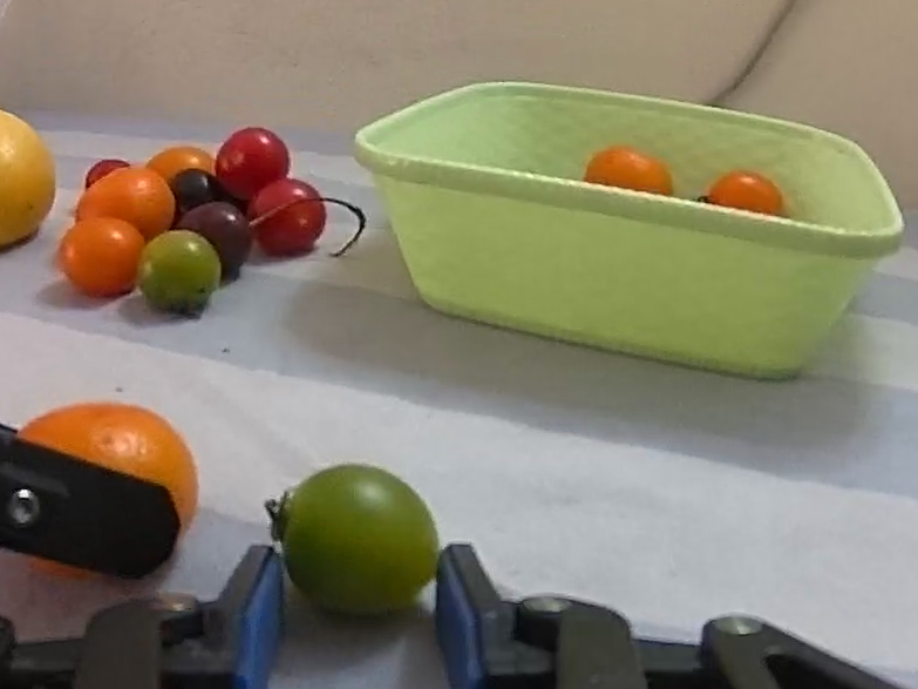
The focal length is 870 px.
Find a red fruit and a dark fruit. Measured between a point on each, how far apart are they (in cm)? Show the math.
Red fruit: pixel (253, 154), depth ≈ 31.7 cm
Dark fruit: pixel (221, 222), depth ≈ 28.5 cm
Difference in the image plane ≈ 3.2 cm
Depth difference = 31.7 - 28.5 = 3.2 cm
Straight-line distance = √(difference in the image plane² + depth difference²) = √(3.2² + 3.2²) = 4.5 cm
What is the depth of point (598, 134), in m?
0.36
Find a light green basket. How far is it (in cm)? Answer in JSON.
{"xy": [501, 228], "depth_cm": 23.6}
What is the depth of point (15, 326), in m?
0.26
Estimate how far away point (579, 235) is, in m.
0.23
